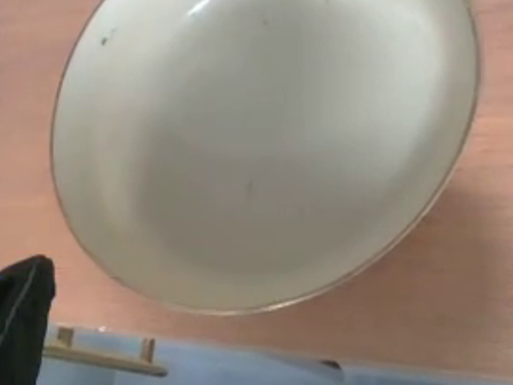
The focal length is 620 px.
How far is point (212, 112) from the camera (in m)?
0.23
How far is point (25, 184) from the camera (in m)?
0.26
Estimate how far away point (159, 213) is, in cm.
22.5
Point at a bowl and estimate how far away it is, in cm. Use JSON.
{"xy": [269, 91], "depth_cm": 22.1}
